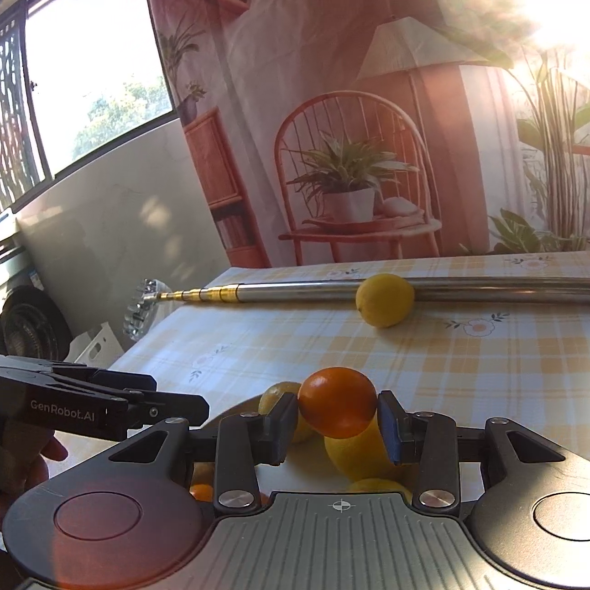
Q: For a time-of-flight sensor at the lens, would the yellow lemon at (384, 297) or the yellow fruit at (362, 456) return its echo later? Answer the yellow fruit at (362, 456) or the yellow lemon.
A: the yellow lemon
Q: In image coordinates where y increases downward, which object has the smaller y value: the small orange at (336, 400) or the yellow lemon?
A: the yellow lemon
